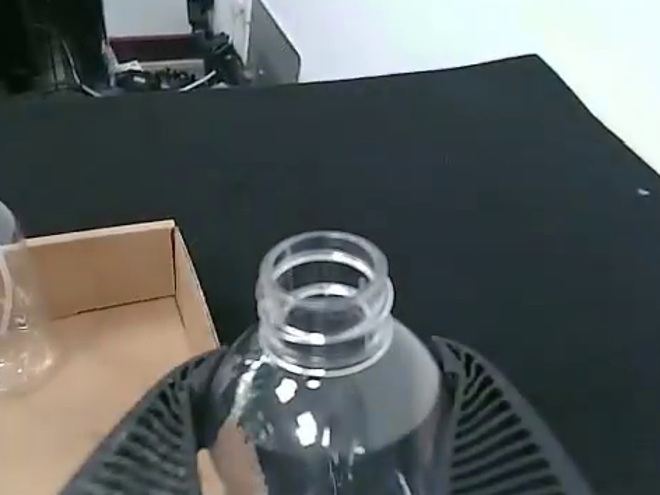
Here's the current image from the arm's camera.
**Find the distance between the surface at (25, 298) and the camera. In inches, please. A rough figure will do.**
Roughly 12 inches.

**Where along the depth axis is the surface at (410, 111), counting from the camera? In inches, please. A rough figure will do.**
Around 19 inches.

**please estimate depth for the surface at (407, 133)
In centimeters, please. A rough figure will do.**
I'd say 46 centimeters.

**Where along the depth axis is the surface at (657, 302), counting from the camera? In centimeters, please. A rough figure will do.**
The depth is 38 centimeters.

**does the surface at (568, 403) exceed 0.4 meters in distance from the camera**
No

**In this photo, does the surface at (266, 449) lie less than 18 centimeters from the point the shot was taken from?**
Yes

